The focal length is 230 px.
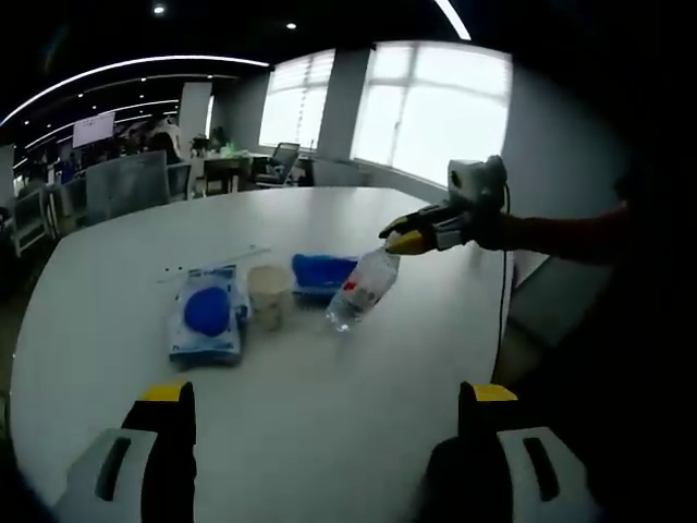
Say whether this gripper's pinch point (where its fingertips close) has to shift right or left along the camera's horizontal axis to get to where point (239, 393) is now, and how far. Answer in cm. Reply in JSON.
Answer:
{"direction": "left", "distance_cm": 12.5}

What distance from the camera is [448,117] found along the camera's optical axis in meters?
1.614

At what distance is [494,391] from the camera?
0.271 feet

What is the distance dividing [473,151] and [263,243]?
1994mm

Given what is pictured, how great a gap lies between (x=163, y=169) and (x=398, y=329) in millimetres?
1241

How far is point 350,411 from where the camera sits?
26.0 cm

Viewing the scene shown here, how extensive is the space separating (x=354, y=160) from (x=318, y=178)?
62.0 cm

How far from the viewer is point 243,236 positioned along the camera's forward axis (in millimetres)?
600

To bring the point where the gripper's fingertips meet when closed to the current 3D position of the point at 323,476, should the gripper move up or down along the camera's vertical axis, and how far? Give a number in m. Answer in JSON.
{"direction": "down", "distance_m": 0.167}

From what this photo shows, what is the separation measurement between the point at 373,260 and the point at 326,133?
3.062 m

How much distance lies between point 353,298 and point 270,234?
1.296 ft

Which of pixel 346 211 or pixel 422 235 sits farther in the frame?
pixel 346 211

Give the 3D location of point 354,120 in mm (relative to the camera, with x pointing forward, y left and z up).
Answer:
(2333, -196, 1885)

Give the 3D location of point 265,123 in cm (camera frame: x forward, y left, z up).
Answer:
(364.4, 142.4, 298.5)

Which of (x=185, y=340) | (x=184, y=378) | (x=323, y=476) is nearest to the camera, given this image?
(x=323, y=476)

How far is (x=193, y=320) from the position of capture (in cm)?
31.6

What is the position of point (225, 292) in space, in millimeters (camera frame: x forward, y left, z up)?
(380, 200, -28)

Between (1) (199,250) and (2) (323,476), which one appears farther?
(1) (199,250)

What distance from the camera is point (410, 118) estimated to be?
1.908 metres

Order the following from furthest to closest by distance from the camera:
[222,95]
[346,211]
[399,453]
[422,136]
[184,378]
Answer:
1. [222,95]
2. [422,136]
3. [346,211]
4. [184,378]
5. [399,453]

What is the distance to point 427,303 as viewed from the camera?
473 mm

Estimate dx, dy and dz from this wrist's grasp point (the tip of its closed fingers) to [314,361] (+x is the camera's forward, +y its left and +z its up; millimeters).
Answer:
(195, 32, -71)

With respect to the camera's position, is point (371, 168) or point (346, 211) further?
point (371, 168)

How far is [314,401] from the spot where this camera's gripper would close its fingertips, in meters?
0.181

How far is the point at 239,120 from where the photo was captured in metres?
4.128

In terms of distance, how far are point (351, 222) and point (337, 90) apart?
270.8cm

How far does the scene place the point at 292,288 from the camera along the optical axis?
438 mm
